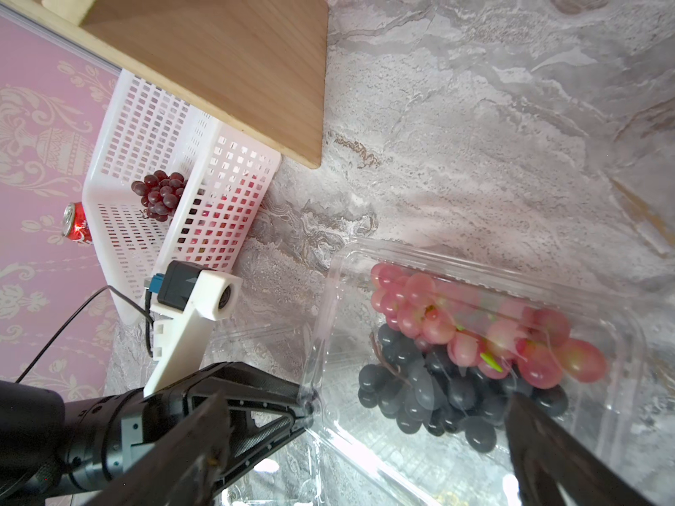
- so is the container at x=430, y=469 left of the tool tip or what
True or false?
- False.
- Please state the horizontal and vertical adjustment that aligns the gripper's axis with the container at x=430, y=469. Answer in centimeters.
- Shift 5.0 cm right and 14.6 cm down.
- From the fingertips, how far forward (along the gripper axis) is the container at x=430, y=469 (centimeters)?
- The container at x=430, y=469 is 5.9 cm ahead.
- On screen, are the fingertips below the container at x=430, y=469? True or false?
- False.
